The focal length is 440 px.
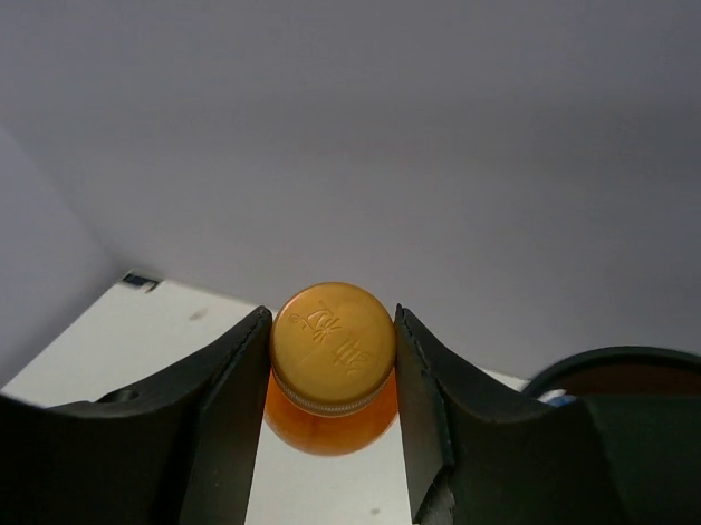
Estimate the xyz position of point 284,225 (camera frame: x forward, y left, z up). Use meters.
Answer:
(0.578, 0.087, 0.048)

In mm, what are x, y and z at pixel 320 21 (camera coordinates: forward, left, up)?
(366, 25, 201)

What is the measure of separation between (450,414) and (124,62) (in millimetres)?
584

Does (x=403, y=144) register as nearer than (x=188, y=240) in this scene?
Yes

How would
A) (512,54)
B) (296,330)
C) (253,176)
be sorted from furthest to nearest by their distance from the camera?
(253,176) → (512,54) → (296,330)

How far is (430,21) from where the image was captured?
32.4 cm

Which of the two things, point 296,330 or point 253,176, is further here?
point 253,176

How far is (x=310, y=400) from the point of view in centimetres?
12.5

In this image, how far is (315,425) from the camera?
149 mm

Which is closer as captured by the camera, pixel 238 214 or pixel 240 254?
pixel 238 214

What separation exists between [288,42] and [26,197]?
67.7 centimetres

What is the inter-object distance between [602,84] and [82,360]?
862 mm

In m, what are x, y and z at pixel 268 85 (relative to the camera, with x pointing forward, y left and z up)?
(0.433, 0.081, 0.175)

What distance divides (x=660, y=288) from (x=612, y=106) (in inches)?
6.90

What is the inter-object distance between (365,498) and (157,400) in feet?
1.622

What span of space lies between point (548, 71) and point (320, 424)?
0.947ft

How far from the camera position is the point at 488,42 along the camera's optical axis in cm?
31.4

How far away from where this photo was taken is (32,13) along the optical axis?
0.532 meters

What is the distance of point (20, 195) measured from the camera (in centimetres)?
78.9

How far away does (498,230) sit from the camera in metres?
0.419

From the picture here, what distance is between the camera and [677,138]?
0.968 ft

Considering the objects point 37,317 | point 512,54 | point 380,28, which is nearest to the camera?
point 512,54

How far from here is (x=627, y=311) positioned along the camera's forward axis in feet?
1.342
